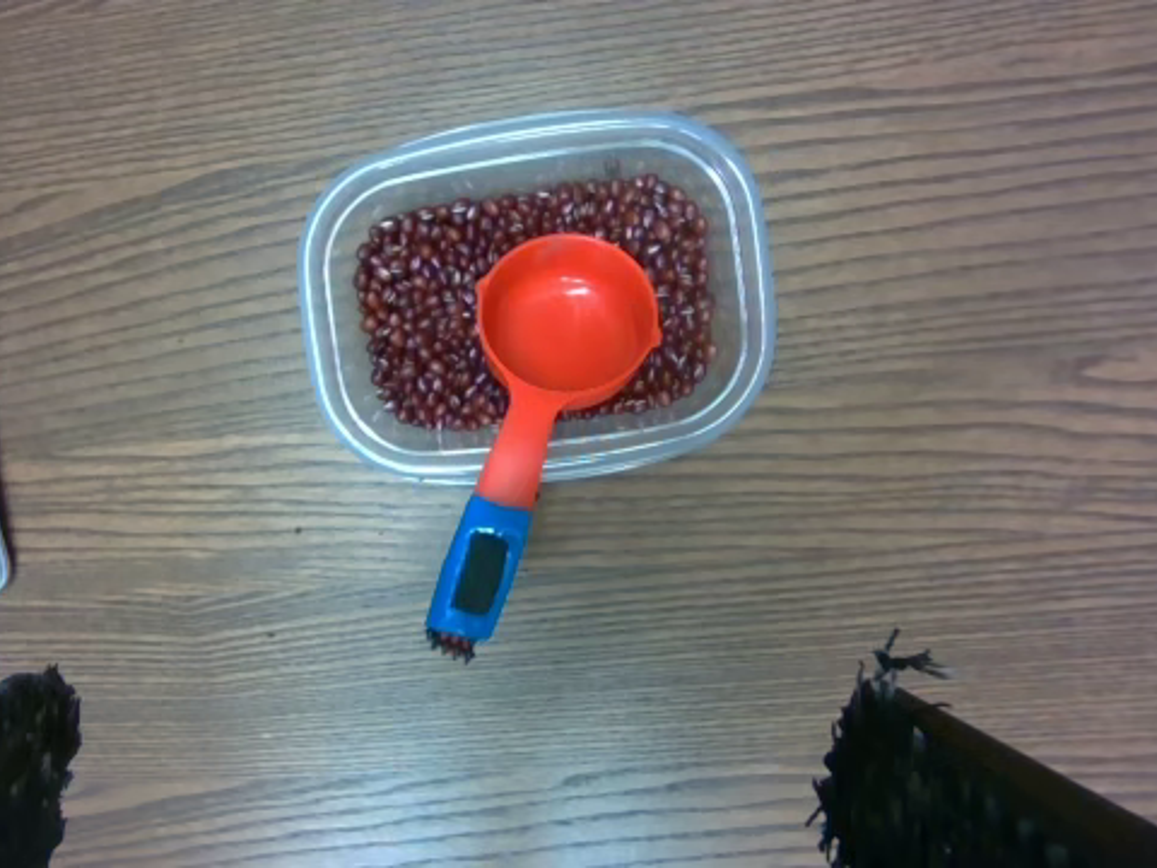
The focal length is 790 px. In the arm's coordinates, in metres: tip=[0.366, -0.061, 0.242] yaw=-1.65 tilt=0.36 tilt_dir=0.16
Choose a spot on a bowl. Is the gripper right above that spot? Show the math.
Bowl: pixel (521, 155)
Going straight down, the gripper lands at: (511, 496)
Gap right in the image ≈ 0.002 m
Gap up in the image ≈ 0.115 m
Image right, in the arm's axes = (cos(yaw), sin(yaw)) = (cos(-1.65), sin(-1.65)) = (-0.079, -0.997)
Image up, in the arm's axes = (-sin(yaw), cos(yaw)) = (0.997, -0.079)
Move = gap right × image right + gap up × image up = 0.002 × (-0.079, -0.997) + 0.115 × (0.997, -0.079) = (0.114, -0.011) m
Target = tip + move = (0.366, -0.061) + (0.114, -0.011) = (0.480, -0.072) m
Length of the move = √(0.114² + (-0.011)²) = 0.115 m
Lined up (within 0.02 m)? 0.115 ≥ 0.02, so no
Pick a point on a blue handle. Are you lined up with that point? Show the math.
Blue handle: pixel (478, 575)
Going straight down, the gripper lands at: (511, 496)
Gap right in the image ≈ -0.010 m
Gap up in the image ≈ -0.025 m
Image right, in the arm's axes = (cos(yaw), sin(yaw)) = (cos(-1.65), sin(-1.65)) = (-0.079, -0.997)
Image up, in the arm's axes = (-sin(yaw), cos(yaw)) = (0.997, -0.079)
Move = gap right × image right + gap up × image up = -0.010 × (-0.079, -0.997) + (-0.025) × (0.997, -0.079) = (-0.024, 0.012) m
Target = tip + move = (0.366, -0.061) + (-0.024, 0.012) = (0.342, -0.049) m
Length of the move = √((-0.024)² + 0.012²) = 0.027 m
Lined up (within 0.02 m)? 0.027 ≥ 0.02, so no
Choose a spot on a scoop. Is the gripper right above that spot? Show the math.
Scoop: pixel (570, 302)
Going straight down, the gripper lands at: (511, 496)
Gap right in the image ≈ 0.020 m
Gap up in the image ≈ 0.067 m
Image right, in the arm's axes = (cos(yaw), sin(yaw)) = (cos(-1.65), sin(-1.65)) = (-0.079, -0.997)
Image up, in the arm's axes = (-sin(yaw), cos(yaw)) = (0.997, -0.079)
Move = gap right × image right + gap up × image up = 0.020 × (-0.079, -0.997) + 0.067 × (0.997, -0.079) = (0.065, -0.025) m
Target = tip + move = (0.366, -0.061) + (0.065, -0.025) = (0.431, -0.086) m
Length of the move = √(0.065² + (-0.025)²) = 0.070 m
Lined up (within 0.02 m)? 0.070 ≥ 0.02, so no
